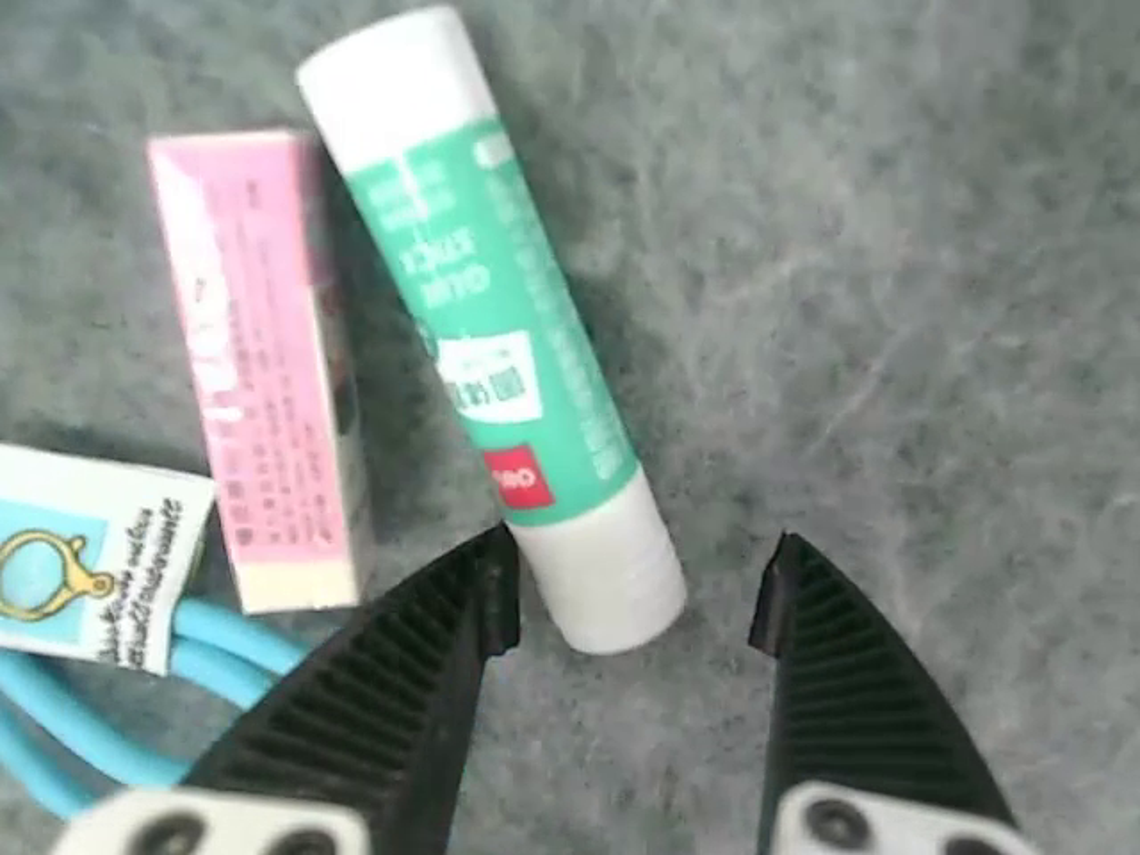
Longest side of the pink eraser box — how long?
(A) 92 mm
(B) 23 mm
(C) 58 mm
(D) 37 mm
C
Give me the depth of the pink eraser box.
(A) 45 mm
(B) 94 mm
B
